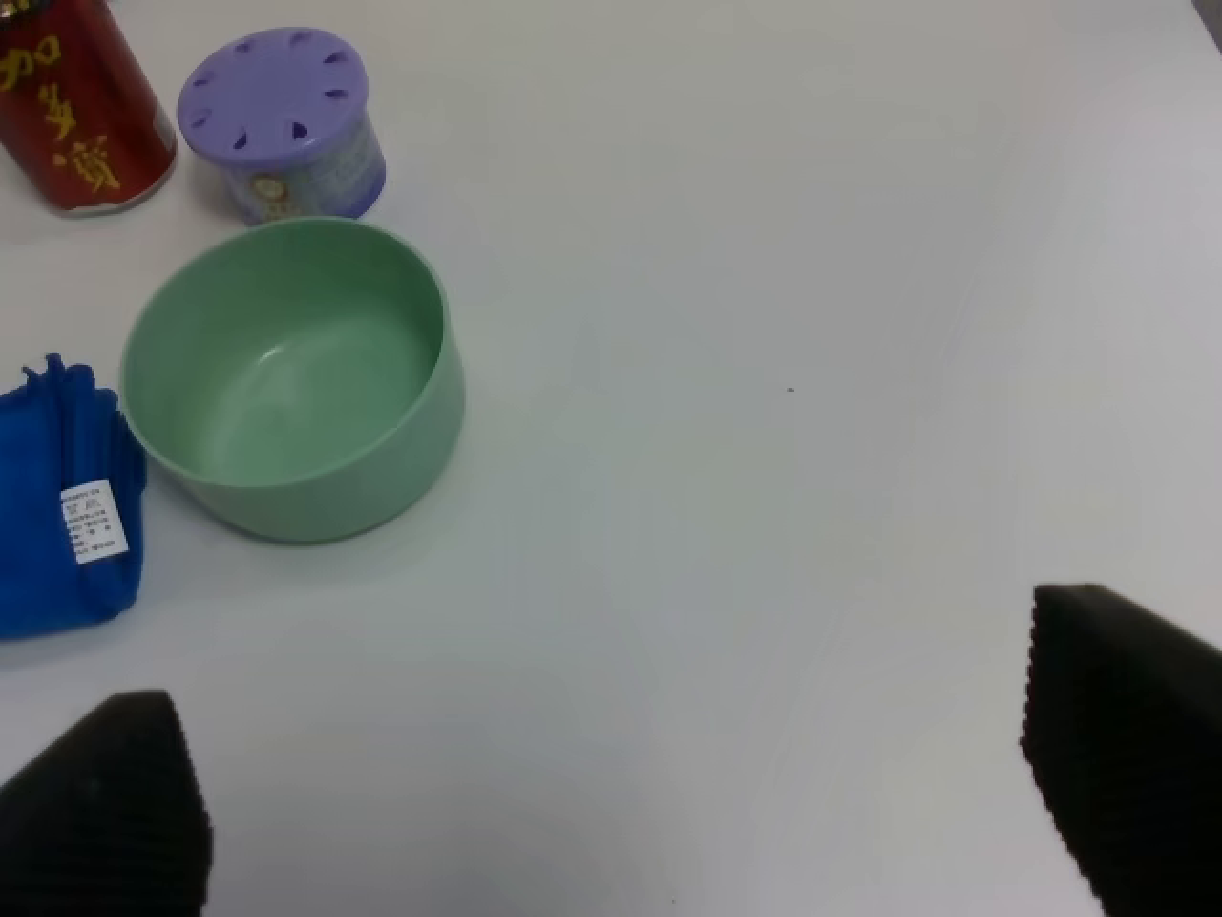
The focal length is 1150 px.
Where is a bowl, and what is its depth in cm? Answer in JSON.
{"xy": [296, 379], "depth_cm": 46.9}
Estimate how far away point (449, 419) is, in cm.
43.4
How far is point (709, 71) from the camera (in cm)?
57.3
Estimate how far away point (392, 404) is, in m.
0.459
